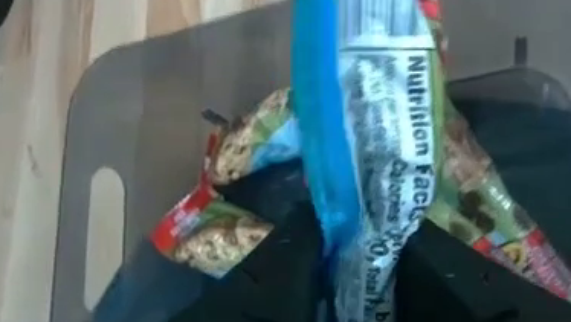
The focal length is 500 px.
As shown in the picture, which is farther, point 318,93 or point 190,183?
point 190,183

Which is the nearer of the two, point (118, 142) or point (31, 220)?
point (118, 142)

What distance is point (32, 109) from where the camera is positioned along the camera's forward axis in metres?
0.332

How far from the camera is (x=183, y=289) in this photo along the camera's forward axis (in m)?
0.238

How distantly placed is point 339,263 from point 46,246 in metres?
0.258

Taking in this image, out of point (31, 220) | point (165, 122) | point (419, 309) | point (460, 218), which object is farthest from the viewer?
point (31, 220)

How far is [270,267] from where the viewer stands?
0.074 meters

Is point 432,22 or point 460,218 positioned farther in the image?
point 460,218

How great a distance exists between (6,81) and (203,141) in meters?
0.189

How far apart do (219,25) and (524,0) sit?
0.356 feet

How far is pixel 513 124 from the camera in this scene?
0.196m

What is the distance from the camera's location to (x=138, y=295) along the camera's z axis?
0.253 m

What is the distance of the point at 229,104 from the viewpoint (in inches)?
9.41

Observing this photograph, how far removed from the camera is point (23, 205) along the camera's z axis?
31.3 cm

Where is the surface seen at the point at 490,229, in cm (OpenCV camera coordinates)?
(7.0, 2.3, 16.6)

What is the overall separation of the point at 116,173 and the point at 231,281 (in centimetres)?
15.6

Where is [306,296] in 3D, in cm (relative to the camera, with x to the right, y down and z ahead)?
(0.3, 1.9, 7.1)

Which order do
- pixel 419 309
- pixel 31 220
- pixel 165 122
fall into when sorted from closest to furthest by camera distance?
1. pixel 419 309
2. pixel 165 122
3. pixel 31 220

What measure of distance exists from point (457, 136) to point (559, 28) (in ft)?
0.172

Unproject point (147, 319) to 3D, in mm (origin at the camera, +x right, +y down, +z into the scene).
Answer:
(-65, 75, 243)

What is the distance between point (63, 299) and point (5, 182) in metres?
0.150

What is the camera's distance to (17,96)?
34.1cm

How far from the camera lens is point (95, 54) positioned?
321 millimetres
